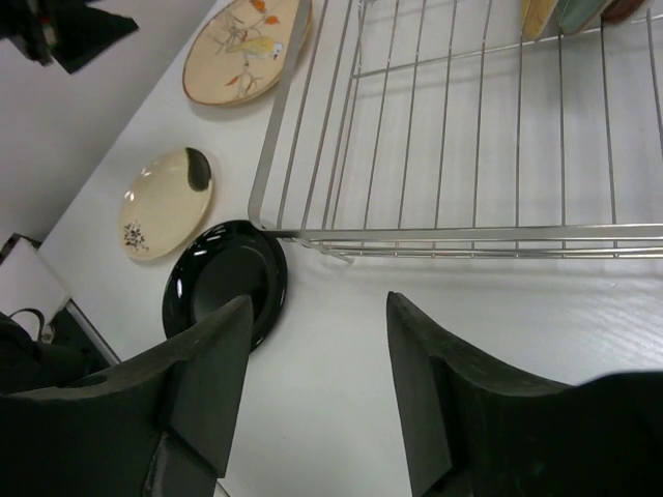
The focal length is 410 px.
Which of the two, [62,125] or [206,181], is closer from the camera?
[206,181]

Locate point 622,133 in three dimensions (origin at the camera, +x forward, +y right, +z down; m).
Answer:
(0.312, 0.223, -0.091)

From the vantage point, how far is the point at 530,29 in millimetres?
326

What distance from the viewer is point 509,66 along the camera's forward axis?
0.377 m

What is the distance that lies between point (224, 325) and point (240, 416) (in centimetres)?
27.9

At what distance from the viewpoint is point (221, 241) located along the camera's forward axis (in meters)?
0.427

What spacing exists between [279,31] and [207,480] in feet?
1.796

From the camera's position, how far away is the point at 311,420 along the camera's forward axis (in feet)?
1.080

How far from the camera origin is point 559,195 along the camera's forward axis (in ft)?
1.032

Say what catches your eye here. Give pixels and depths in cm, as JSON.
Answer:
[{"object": "black plate", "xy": [223, 281], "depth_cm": 41.3}]

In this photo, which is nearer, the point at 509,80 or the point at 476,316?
the point at 476,316

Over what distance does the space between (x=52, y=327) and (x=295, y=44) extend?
46.0 cm

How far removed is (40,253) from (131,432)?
0.667m

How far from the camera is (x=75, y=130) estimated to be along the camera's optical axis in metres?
0.617

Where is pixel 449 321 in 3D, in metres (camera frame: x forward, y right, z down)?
(0.314, 0.089, 0.054)

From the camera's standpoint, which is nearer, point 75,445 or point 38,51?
point 75,445

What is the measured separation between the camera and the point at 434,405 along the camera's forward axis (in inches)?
3.19

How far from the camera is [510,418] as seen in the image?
4.7 centimetres
